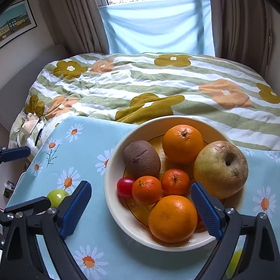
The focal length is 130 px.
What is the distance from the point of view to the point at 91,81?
0.857m

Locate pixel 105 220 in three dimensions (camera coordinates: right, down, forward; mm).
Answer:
(-53, 121, 169)

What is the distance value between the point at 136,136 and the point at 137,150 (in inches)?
1.54

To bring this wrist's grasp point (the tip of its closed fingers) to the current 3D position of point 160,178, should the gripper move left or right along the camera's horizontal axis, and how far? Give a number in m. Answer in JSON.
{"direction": "right", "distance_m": 0.028}

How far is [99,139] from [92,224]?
0.165 meters

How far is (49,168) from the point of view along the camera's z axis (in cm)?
24.8

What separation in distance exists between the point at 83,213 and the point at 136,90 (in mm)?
628

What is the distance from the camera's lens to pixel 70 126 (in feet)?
1.020

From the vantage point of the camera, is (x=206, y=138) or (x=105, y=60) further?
(x=105, y=60)

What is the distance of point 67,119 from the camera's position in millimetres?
333

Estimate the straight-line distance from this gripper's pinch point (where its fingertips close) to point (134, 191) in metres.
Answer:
0.024

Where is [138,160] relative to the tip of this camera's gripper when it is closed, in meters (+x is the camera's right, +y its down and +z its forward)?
(-0.003, -0.017, 0.045)

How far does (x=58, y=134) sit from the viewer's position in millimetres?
304

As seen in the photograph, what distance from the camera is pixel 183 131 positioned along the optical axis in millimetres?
170

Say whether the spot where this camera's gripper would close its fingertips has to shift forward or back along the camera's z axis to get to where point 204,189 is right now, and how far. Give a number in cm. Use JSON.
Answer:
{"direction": "back", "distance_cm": 3.5}

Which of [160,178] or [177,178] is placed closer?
[177,178]

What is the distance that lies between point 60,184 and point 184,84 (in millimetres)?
678

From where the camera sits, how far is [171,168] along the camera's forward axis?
192mm

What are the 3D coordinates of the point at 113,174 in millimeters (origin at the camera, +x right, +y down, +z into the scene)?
(-38, 50, 184)

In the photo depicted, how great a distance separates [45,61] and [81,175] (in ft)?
4.465

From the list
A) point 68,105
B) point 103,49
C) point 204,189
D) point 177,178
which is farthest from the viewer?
point 103,49

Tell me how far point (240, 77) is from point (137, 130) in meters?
0.868

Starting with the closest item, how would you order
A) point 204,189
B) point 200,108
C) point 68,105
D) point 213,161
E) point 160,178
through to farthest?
point 204,189, point 213,161, point 160,178, point 200,108, point 68,105

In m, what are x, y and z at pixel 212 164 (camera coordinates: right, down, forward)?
(0.075, 0.024, 0.122)

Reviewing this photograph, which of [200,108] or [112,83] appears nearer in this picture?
[200,108]

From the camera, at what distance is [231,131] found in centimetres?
42.1

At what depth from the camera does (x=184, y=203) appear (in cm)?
12.1
